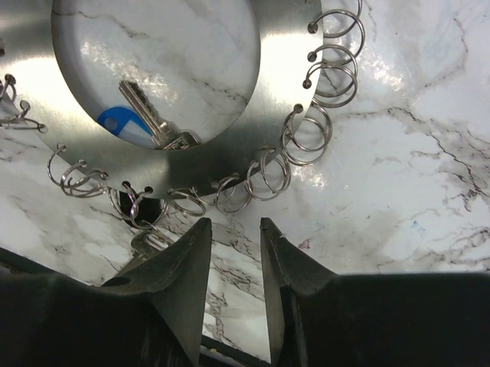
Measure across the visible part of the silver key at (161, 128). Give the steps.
Real size ~ 3.7 cm
Opposite edges: (123, 95), (184, 148)
Size in the image = sqrt((184 - 123)**2 + (148 - 95)**2) = 81 px
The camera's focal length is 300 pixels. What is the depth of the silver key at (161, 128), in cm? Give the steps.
Depth = focal length * real size / size in the image = 300 * 3.7 / 81 = 13.7 cm
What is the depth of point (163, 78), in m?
0.139
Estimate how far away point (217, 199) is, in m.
0.165
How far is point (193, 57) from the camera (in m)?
0.134
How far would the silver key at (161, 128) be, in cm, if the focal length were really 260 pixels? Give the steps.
Depth = focal length * real size / size in the image = 260 * 3.7 / 81 = 11.9 cm
